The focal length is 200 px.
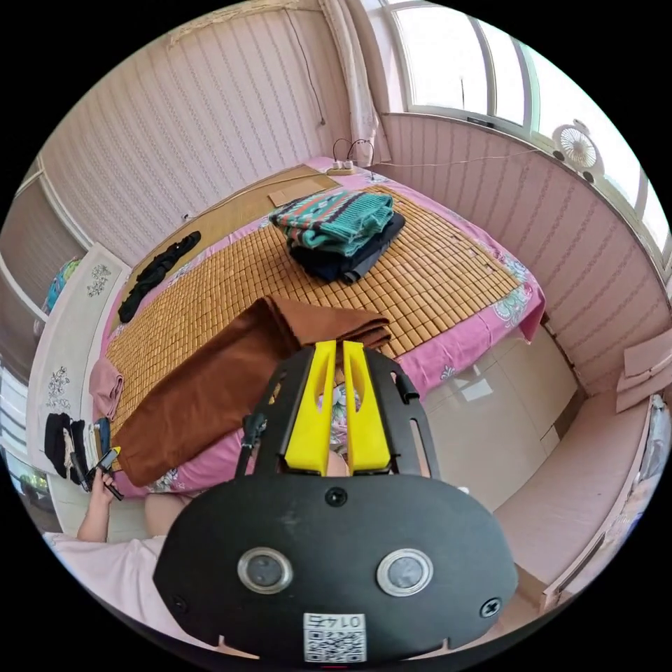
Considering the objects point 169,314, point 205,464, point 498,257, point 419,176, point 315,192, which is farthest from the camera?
point 419,176

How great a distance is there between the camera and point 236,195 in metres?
1.139

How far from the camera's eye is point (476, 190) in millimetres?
776

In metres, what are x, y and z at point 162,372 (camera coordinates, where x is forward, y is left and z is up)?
(0.507, 0.601, -0.099)

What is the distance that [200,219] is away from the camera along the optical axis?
3.637 feet

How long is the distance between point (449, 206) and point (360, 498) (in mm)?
1628

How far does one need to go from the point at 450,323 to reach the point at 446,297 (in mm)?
76

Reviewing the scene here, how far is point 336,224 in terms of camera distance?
0.437 meters

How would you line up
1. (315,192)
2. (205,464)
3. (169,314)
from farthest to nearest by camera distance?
(315,192) → (169,314) → (205,464)

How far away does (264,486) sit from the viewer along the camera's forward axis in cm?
4.6

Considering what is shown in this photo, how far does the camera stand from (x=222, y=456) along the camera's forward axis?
1.201 feet

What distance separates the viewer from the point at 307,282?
21.09 inches

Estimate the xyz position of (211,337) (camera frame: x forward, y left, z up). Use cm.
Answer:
(51.3, 37.7, 2.0)

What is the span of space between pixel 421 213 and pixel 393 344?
567 mm

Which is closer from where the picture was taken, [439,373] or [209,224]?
[439,373]

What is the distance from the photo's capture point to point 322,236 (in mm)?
440

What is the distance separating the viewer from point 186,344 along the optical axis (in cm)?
53.8

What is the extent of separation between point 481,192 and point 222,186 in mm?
1891

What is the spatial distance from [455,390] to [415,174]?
1563 millimetres

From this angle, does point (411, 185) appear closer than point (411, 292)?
No

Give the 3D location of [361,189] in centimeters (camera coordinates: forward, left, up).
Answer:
(76.6, -11.1, 73.7)

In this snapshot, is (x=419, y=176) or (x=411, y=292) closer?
(x=411, y=292)

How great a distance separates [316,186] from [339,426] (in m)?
1.157
